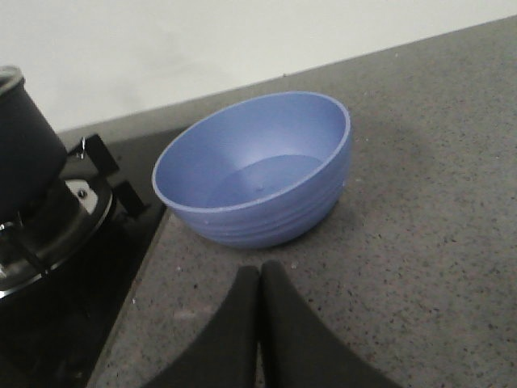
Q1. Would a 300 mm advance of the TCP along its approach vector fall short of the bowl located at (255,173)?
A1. No.

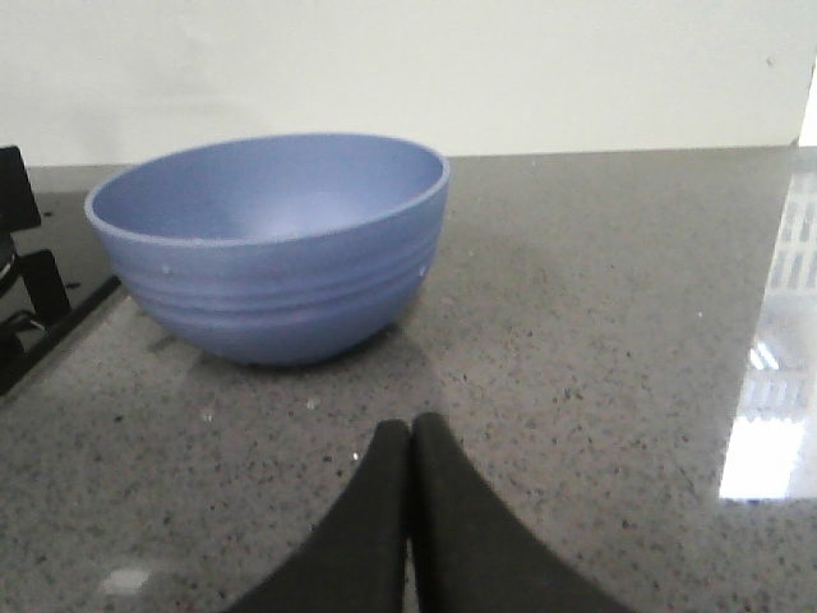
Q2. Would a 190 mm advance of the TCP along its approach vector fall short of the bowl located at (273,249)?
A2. No.

